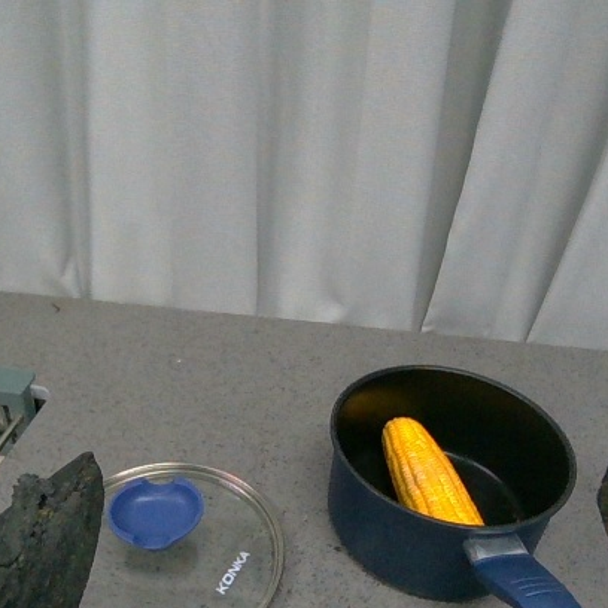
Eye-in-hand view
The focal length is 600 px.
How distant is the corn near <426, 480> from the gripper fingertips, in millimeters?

Around 332 mm.

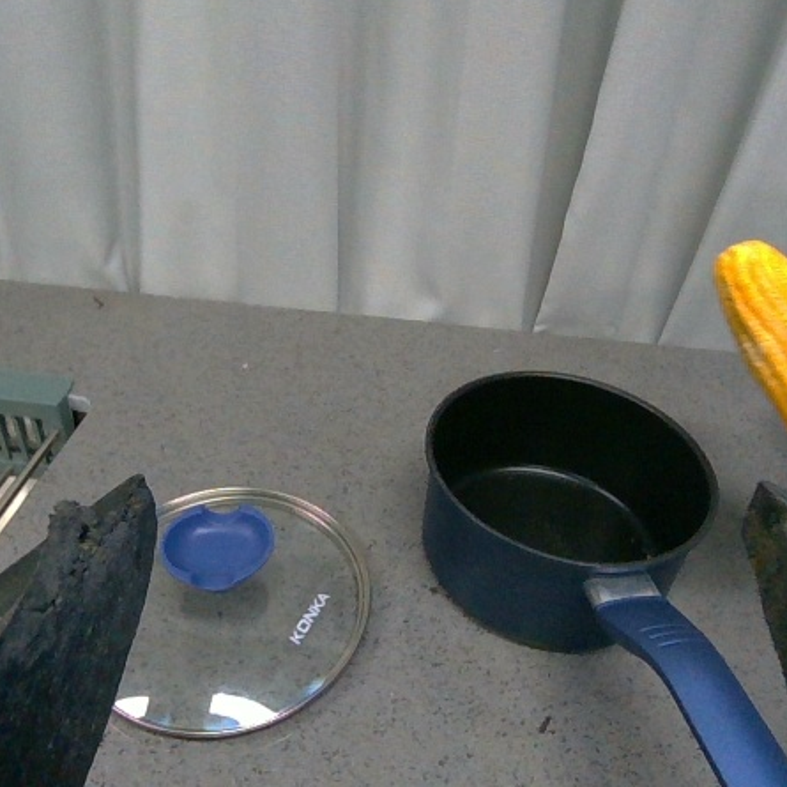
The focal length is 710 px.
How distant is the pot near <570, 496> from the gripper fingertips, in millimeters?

Around 428 mm.

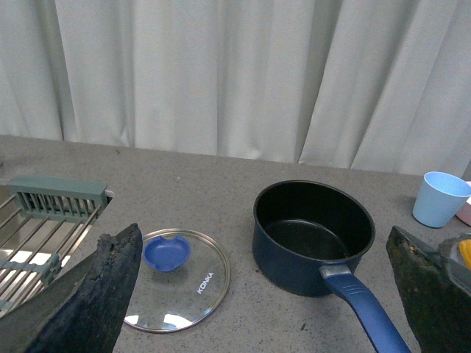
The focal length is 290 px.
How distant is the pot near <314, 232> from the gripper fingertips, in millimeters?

Around 428 mm.

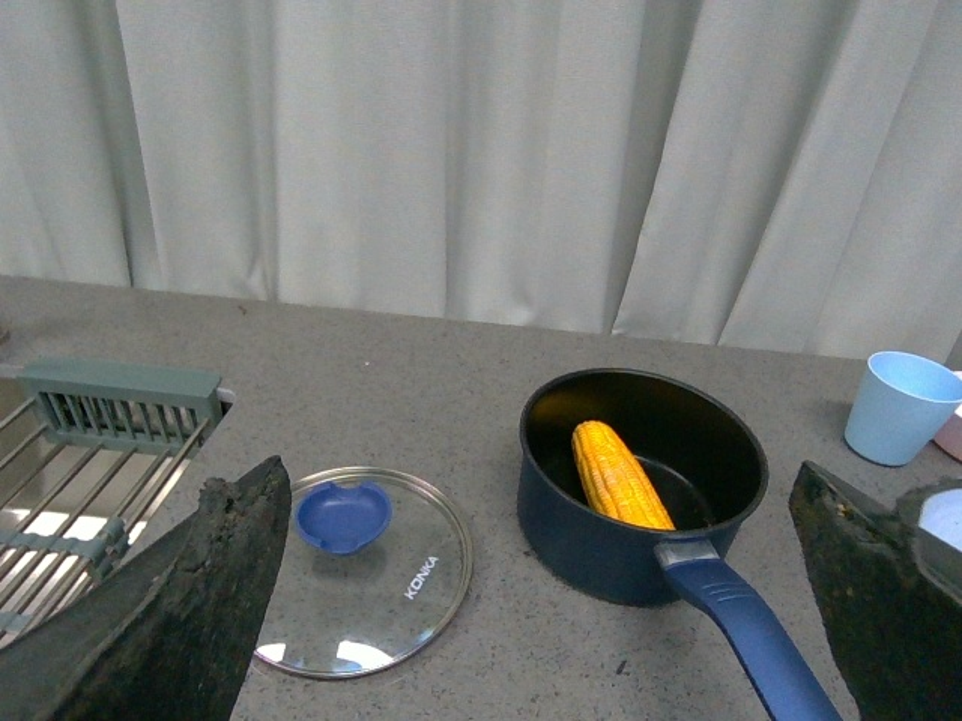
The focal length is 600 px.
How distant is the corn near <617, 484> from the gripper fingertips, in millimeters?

Around 332 mm.

